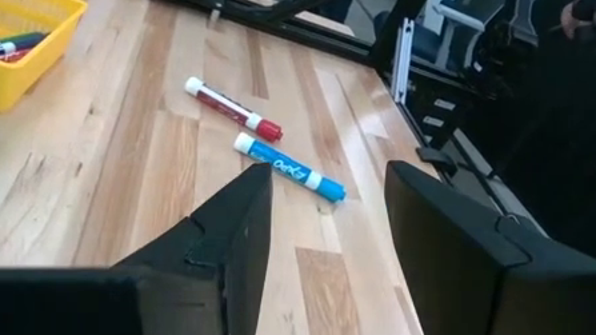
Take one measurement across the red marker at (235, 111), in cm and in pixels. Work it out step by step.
Real span ≈ 12.1 cm
Edge pixels: (187, 83), (280, 137)
Apparent span = √((280 − 187)² + (137 − 83)²) = 108 px
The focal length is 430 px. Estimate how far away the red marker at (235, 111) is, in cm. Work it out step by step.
Distance from the camera = focal length × real span ÷ apparent span = 430 × 12.1 ÷ 108 = 48.2 cm
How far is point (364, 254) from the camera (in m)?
0.394
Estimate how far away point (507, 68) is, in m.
0.835
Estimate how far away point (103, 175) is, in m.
0.348
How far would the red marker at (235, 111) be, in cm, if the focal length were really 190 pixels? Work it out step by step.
Distance from the camera = focal length × real span ÷ apparent span = 190 × 12.1 ÷ 108 = 21.3 cm
